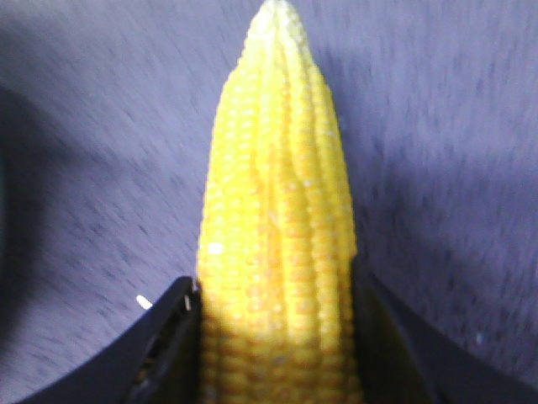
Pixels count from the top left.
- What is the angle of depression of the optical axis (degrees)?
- Approximately 72 degrees
